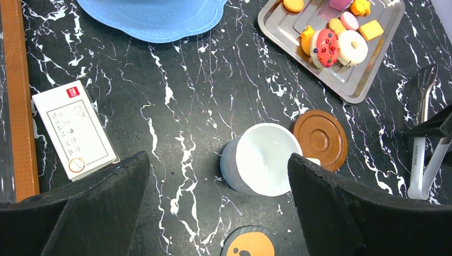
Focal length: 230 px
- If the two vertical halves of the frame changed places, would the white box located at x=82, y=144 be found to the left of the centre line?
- No
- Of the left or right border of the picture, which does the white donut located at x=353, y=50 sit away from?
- Left
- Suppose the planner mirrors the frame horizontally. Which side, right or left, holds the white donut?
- Left
